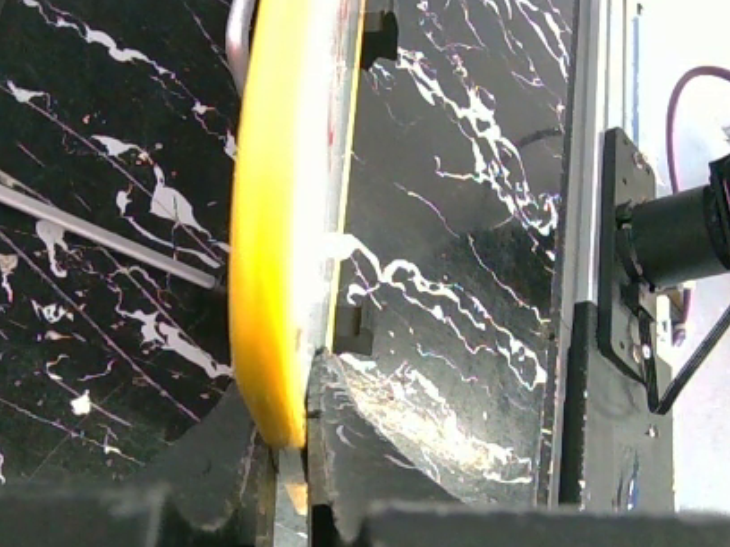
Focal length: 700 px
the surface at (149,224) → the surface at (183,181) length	2.4 cm
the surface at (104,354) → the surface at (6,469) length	4.6 cm
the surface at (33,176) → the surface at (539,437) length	29.9 cm
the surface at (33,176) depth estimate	21.4 cm
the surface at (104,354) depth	21.8 cm
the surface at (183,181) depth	25.7 cm
